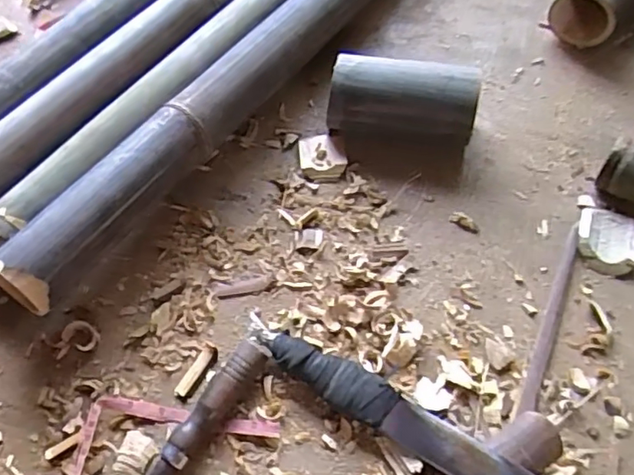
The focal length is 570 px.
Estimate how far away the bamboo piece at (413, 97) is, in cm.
57.6
